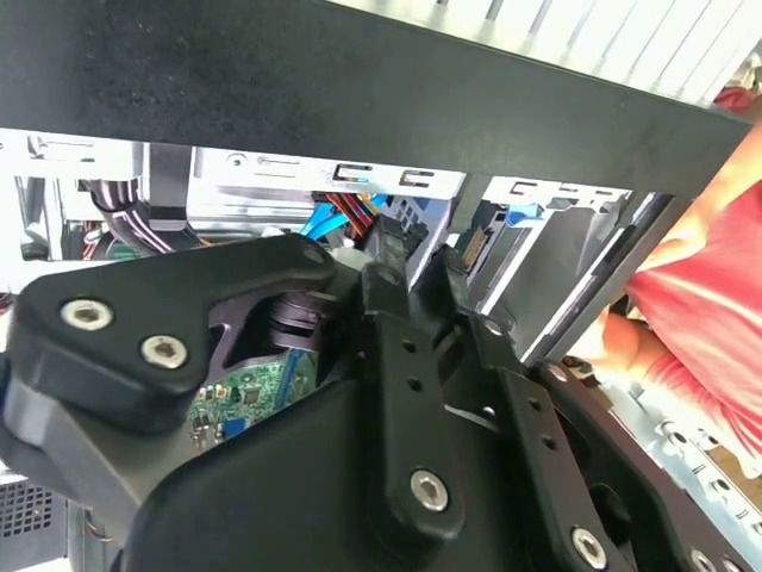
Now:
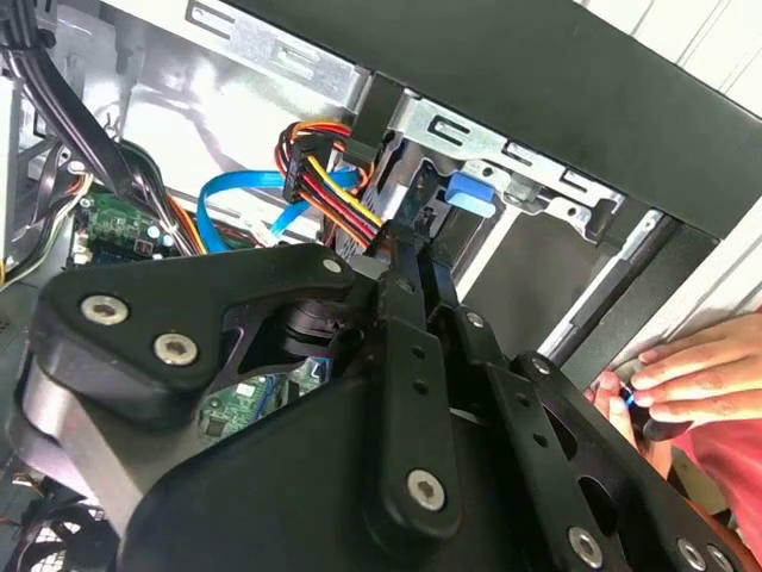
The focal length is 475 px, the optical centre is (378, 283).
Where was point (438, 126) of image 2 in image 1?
[516, 188]
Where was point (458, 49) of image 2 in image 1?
[541, 140]
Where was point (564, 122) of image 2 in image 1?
[607, 162]
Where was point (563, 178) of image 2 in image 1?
[597, 191]
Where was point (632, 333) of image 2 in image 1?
[635, 270]
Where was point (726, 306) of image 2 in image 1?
hidden
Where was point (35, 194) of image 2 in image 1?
hidden
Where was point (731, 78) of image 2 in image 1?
out of view
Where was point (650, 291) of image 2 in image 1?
[649, 242]
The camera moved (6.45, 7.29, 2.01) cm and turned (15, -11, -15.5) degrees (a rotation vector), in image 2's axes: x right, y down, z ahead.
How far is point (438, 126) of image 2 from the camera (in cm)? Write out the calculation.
Same point in image 1: (516, 188)
Lens distortion: small
Without the rotation = (516, 188) rotated by (-15, 11, 15.5) degrees = (625, 366)
Parallax in y = 366 − 126 = 240 px
Pixels from centre = 366 − 283 = 83 px
Depth = (focal length × move down − pixels from centre × move ahead) ÷ parallax = (475 × 7.29 − 83 × 2.01) ÷ 240 = (3462.75 − 166.83) ÷ 240 = 3295.92 ÷ 240 = 13.7 cm
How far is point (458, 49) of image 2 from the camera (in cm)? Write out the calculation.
Same point in image 1: (541, 140)
Lens distortion: small
Without the rotation = (541, 140) rotated by (-15, 11, 15.5) degrees = (662, 324)
Parallax in y = 324 − 49 = 275 px
Pixels from centre = 324 − 283 = 41 px
Depth = (focal length × move down − pixels from centre × move ahead) ÷ parallax = (475 × 7.29 − 41 × 2.01) ÷ 275 = (3462.75 − 82.41) ÷ 275 = 3380.34 ÷ 275 = 12.3 cm
